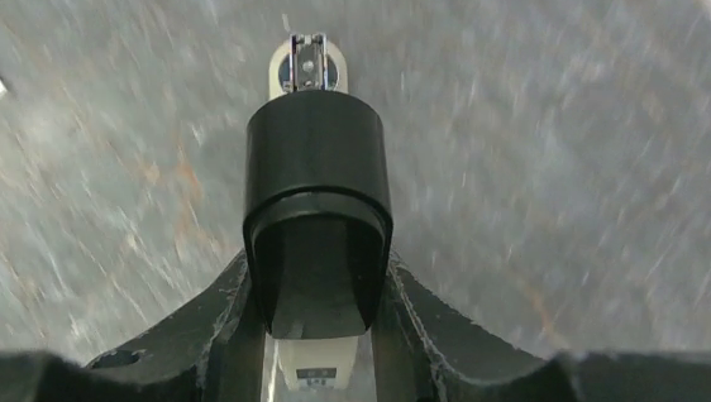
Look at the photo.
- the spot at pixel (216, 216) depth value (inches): 9.8
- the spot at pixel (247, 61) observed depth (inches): 10.1
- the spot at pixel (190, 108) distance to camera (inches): 9.8
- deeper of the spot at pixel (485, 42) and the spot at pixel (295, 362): spot at pixel (485, 42)
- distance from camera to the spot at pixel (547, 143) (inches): 11.3
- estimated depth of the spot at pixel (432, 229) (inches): 10.7
